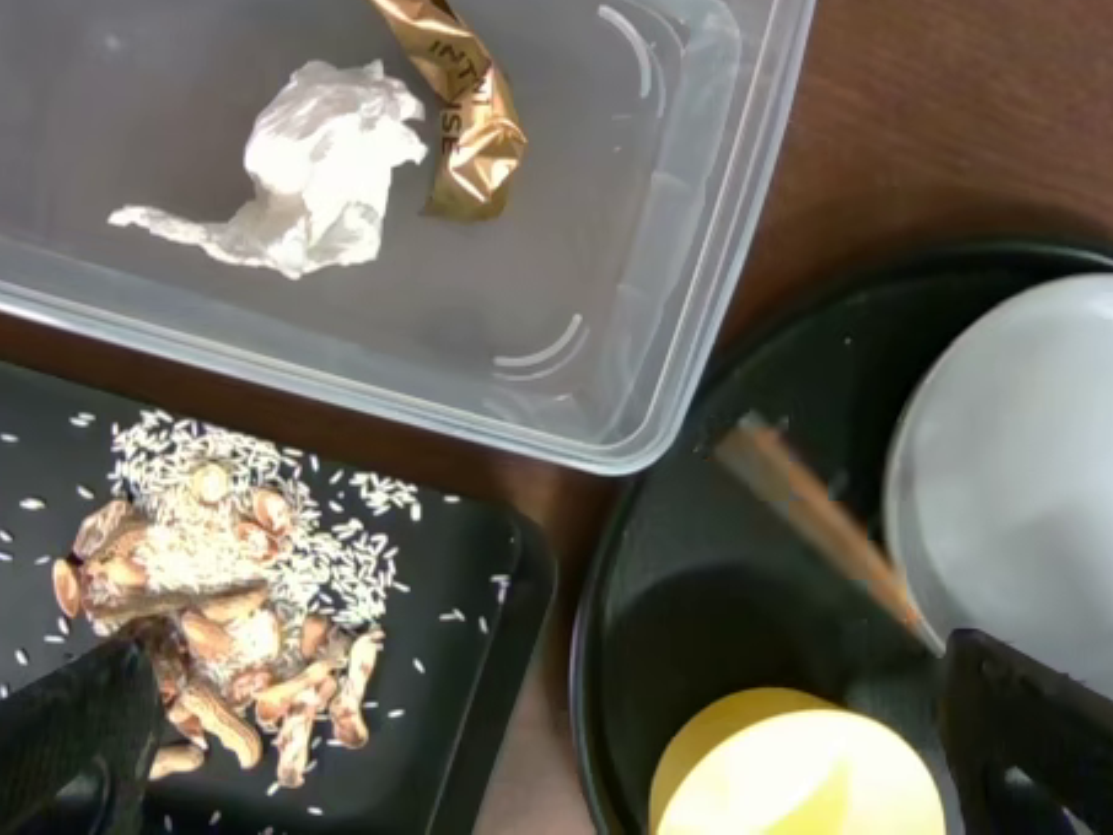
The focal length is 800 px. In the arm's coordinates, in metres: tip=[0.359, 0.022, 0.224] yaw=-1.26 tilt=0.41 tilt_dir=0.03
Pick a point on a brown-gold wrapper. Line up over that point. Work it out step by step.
Brown-gold wrapper: at (485, 136)
Spot straight below the gripper: (483, 441)
Error right in the image ≈ -0.001 m
Error up in the image ≈ 0.115 m
Image right, in the arm's axes = (cos(yaw), sin(yaw)) = (cos(-1.26), sin(-1.26)) = (0.306, -0.952)
Image up, in the arm's axes = (-sin(yaw), cos(yaw)) = (0.952, 0.306)
Move = error right × image right + error up × image up = -0.001 × (0.306, -0.952) + 0.115 × (0.952, 0.306) = (0.109, 0.036) m
Target = tip + move = (0.359, 0.022) + (0.109, 0.036) = (0.468, 0.058) m
Length of the move = √(0.109² + 0.036²) = 0.115 m
Already lined up (within 0.02 m)? 0.115 ≥ 0.02, so no
